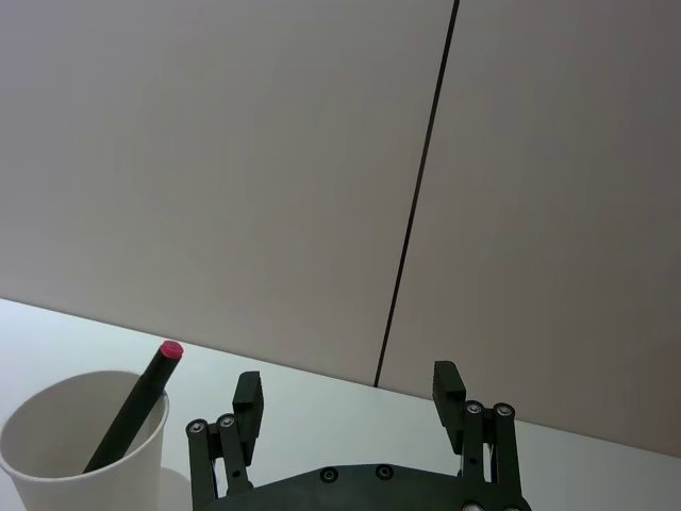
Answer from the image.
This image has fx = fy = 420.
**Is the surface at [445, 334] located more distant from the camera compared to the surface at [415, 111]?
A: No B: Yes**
B: Yes

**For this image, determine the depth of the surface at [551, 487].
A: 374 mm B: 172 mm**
A: 374 mm

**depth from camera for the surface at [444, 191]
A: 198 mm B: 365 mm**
B: 365 mm

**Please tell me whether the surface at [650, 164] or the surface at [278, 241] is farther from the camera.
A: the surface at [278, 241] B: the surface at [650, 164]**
A: the surface at [278, 241]

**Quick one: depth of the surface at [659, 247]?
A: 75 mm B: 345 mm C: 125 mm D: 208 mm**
B: 345 mm

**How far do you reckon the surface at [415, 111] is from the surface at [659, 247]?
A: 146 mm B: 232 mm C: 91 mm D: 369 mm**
B: 232 mm

